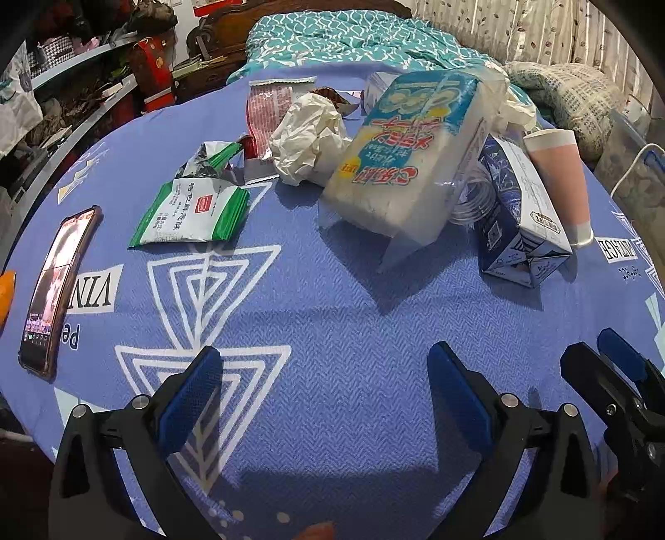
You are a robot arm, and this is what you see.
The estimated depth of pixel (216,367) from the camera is 11cm.
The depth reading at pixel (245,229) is 16cm.
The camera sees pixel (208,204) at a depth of 16cm.
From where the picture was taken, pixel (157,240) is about 14cm away.
